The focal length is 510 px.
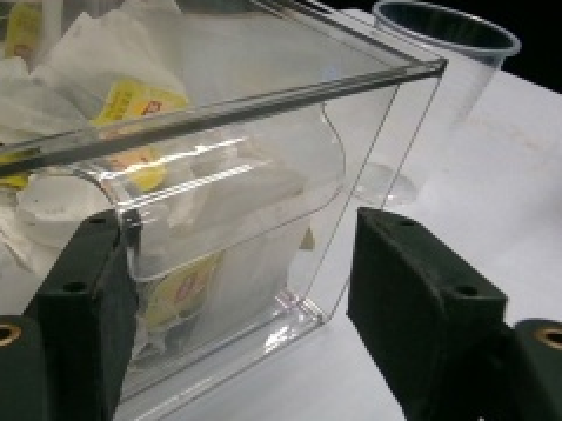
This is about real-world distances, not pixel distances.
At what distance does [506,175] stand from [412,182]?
3.81 inches

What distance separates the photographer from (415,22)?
27.9 cm

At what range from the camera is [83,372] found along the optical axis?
0.065m

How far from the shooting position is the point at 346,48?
164 millimetres

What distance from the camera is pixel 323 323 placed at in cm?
21.4

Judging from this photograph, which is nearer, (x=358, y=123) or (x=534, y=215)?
(x=358, y=123)

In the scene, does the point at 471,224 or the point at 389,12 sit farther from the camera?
the point at 471,224

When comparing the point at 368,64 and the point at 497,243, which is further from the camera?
the point at 497,243

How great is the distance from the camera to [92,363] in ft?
0.214

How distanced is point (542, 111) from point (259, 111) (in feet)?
1.503

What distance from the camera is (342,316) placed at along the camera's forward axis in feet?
0.730

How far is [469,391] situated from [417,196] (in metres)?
0.248

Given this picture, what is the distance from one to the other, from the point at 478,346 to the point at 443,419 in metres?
0.011

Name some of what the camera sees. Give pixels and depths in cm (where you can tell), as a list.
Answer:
- cup (471, 74): 25.4 cm
- box (50, 172)

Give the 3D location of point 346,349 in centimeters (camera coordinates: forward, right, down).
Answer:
(20.9, 2.5, 5.5)

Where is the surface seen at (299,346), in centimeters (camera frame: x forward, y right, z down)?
(20.3, 0.7, 5.4)

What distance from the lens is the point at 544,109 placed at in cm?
48.5

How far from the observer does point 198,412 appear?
0.169 m
